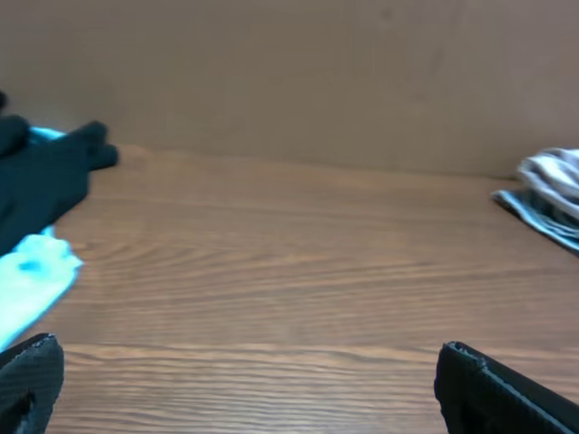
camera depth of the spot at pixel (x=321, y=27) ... 524 mm
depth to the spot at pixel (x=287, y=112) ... 588 mm
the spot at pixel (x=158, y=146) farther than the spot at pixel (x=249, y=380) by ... 305 mm
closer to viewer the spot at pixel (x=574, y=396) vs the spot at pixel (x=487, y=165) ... the spot at pixel (x=574, y=396)
